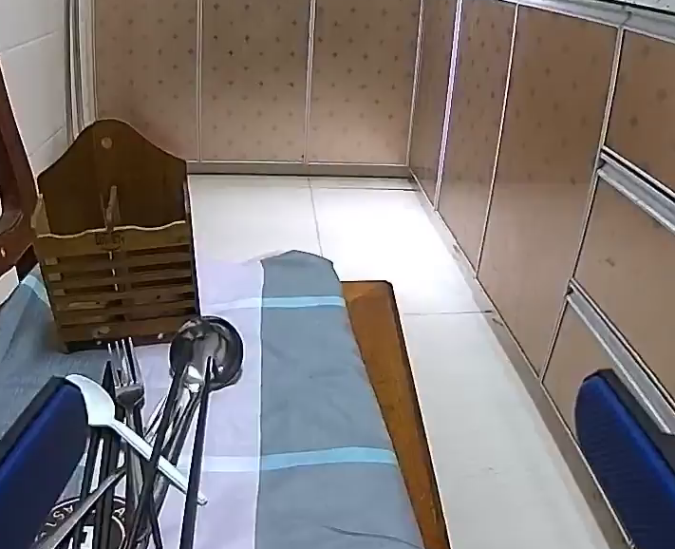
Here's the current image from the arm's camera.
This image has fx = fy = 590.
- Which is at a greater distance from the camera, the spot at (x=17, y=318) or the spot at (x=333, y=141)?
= spot at (x=333, y=141)
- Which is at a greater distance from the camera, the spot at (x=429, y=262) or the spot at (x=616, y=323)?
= spot at (x=429, y=262)
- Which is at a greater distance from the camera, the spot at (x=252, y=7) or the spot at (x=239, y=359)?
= spot at (x=252, y=7)
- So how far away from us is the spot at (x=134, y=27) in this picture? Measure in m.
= 1.77
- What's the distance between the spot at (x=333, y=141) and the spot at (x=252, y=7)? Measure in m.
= 0.56
